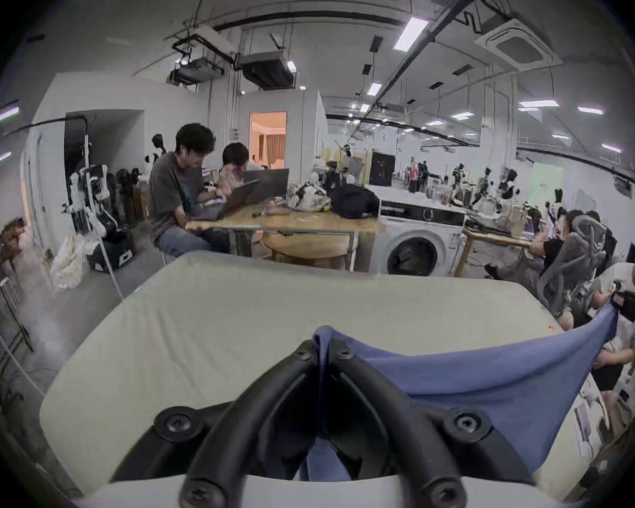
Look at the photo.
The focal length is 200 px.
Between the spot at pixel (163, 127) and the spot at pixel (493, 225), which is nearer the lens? the spot at pixel (493, 225)
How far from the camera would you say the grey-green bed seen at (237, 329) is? 0.540 m
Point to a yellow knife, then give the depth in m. no yellow knife visible
